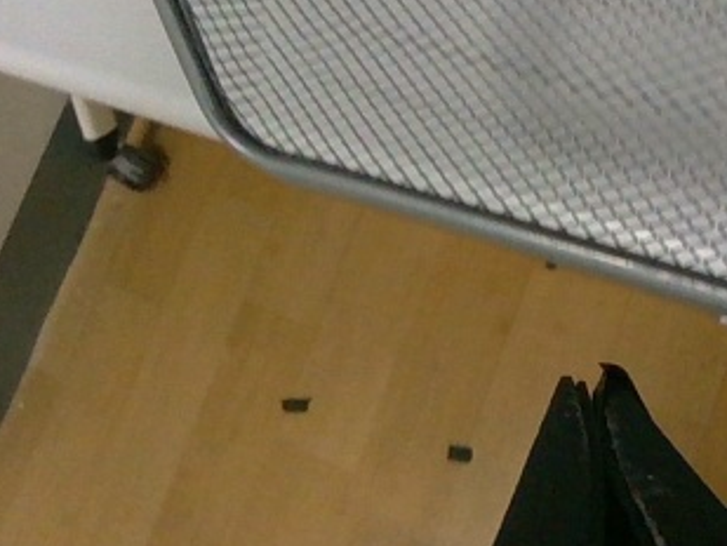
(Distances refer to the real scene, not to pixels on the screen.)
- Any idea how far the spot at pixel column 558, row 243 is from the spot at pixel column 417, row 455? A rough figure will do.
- 90 cm
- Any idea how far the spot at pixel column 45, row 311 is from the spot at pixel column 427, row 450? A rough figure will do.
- 58 cm
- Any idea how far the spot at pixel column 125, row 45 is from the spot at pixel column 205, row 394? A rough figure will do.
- 86 cm
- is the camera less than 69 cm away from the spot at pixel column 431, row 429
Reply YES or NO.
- NO
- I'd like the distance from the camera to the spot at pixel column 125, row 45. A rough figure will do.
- 36 cm
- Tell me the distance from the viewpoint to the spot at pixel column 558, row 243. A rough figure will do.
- 17 cm
